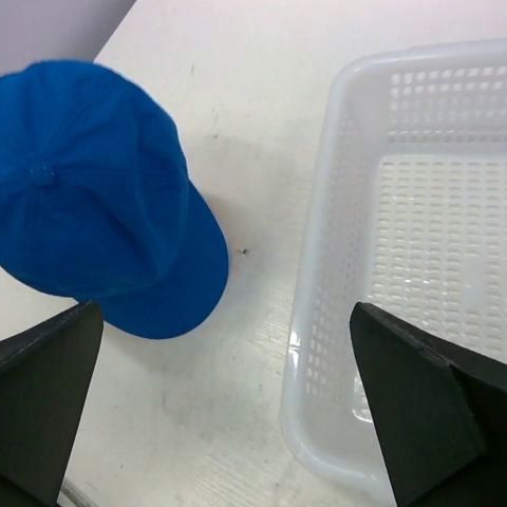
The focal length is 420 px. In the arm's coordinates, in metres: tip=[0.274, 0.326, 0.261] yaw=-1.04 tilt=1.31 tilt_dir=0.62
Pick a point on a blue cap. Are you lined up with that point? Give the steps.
Blue cap: pixel (72, 190)
Where the gripper would land if lowered straight down: (297, 369)
Gap right in the image ≈ -0.122 m
Gap up in the image ≈ 0.105 m
Image right, in the arm's axes = (cos(yaw), sin(yaw)) = (cos(-1.04), sin(-1.04)) = (0.506, -0.862)
Image up, in the arm's axes = (-sin(yaw), cos(yaw)) = (0.862, 0.506)
Move = gap right * image right + gap up * image up = -0.122 * (0.506, -0.862) + 0.105 * (0.862, 0.506) = (0.029, 0.158) m
New position = tip + move = (0.274, 0.326) + (0.029, 0.158) = (0.303, 0.484) m
Length of the move = sqrt(0.029^2 + 0.158^2) = 0.161 m
Lined up (within 0.02 m)? 0.161 >= 0.02, so no
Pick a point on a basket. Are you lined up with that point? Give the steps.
Basket: pixel (435, 226)
Where the gripper would land if lowered straight down: (297, 369)
Gap right in the image ≈ 0.122 m
Gap up in the image ≈ 0.139 m
Image right, in the arm's axes = (cos(yaw), sin(yaw)) = (cos(-1.04), sin(-1.04)) = (0.506, -0.862)
Image up, in the arm's axes = (-sin(yaw), cos(yaw)) = (0.862, 0.506)
Move = gap right * image right + gap up * image up = 0.122 * (0.506, -0.862) + 0.139 * (0.862, 0.506) = (0.182, -0.035) m
New position = tip + move = (0.274, 0.326) + (0.182, -0.035) = (0.456, 0.291) m
Length of the move = sqrt(0.182^2 + (-0.035)^2) = 0.185 m
Lined up (within 0.02 m)? 0.185 >= 0.02, so no
